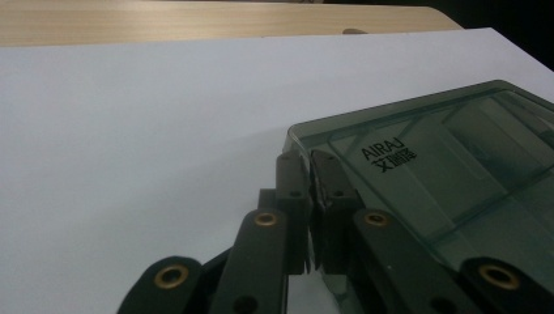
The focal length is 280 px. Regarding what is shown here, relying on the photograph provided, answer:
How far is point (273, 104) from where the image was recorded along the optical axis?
0.666 ft

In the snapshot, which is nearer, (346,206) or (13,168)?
(346,206)

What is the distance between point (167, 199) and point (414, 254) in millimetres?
117

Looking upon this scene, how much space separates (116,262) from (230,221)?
0.168ft

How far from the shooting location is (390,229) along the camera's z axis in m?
0.064

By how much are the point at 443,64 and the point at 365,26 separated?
113 mm

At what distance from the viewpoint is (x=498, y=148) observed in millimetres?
168

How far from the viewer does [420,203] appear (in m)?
0.112

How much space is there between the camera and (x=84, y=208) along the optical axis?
5.03 inches

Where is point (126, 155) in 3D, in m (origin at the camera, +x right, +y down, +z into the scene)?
(-0.080, -0.001, 0.149)

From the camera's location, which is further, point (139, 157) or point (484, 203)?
point (139, 157)

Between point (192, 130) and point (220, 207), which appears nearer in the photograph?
point (220, 207)

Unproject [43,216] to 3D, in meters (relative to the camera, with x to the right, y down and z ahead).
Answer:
(-0.101, 0.026, 0.122)

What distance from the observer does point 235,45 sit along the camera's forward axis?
0.770ft

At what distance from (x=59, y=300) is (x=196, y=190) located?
68 mm

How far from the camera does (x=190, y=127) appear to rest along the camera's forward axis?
0.560ft

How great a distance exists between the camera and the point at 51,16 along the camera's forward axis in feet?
0.759

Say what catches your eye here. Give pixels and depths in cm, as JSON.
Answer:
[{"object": "box", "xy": [443, 170], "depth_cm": 13.7}]
